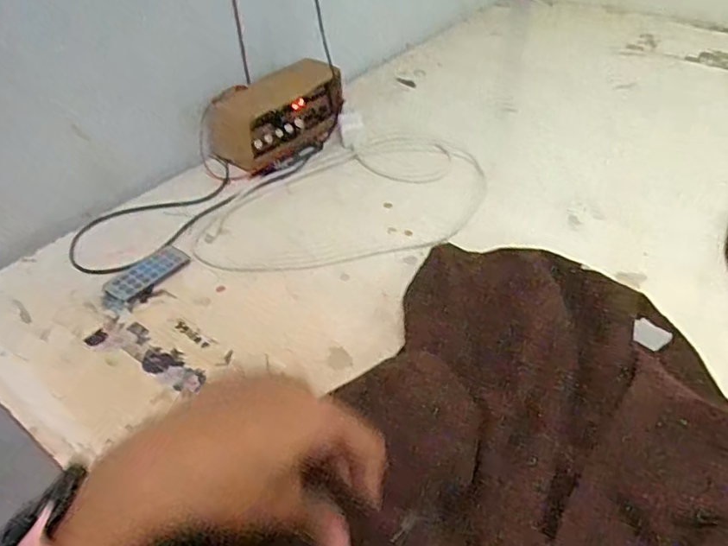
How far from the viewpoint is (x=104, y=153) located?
684mm

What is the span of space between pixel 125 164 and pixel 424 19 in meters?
0.62

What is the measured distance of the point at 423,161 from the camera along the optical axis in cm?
75.6

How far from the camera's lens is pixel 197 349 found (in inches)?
21.15

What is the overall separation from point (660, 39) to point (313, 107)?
63.0 cm

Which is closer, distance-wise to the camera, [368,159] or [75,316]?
[75,316]

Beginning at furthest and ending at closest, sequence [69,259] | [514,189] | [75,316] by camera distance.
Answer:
[514,189]
[69,259]
[75,316]

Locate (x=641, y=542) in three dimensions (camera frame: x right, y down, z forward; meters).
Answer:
(0.168, 0.163, 0.364)

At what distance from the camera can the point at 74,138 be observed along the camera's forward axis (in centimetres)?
63.7

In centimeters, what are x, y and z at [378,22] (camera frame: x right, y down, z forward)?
(2.4, -40.5, 97.3)

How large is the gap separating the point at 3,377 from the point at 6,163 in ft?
0.66

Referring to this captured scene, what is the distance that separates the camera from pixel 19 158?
0.58 meters

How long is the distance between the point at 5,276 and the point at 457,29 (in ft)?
2.87

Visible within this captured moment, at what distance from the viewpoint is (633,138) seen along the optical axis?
776mm

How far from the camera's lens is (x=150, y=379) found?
50.9 centimetres

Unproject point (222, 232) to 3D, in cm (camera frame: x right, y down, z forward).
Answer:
(-15.5, -4.4, 65.6)

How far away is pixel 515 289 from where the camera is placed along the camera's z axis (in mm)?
518

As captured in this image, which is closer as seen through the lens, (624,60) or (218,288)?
(218,288)

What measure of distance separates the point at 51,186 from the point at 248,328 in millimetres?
284

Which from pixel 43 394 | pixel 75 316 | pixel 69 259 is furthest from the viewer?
pixel 69 259

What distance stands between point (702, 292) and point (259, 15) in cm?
60.5

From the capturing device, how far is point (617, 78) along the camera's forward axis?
3.023 ft

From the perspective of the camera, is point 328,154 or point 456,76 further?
point 456,76
